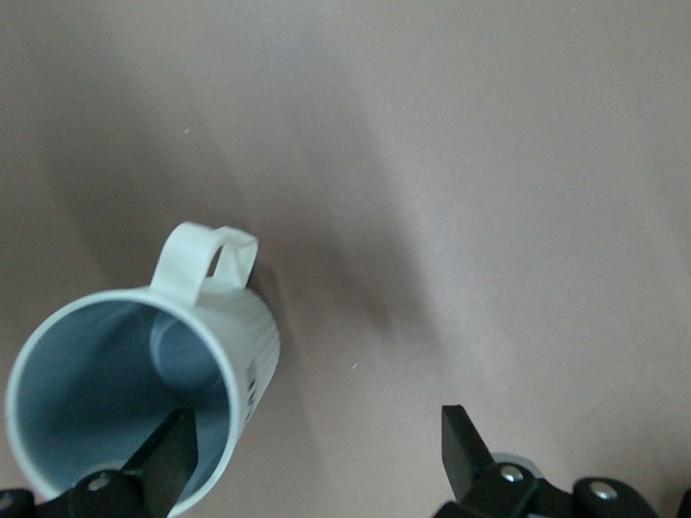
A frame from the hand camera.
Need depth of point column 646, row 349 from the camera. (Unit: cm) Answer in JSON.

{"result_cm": 22.9}

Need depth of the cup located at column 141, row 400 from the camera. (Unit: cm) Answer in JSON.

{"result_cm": 20.8}

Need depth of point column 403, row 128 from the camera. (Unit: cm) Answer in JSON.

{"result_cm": 22.6}

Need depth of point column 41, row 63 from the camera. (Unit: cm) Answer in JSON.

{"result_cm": 22.9}

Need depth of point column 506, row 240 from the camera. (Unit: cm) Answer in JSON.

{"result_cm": 22.8}

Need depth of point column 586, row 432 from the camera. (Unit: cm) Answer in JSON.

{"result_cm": 23.2}

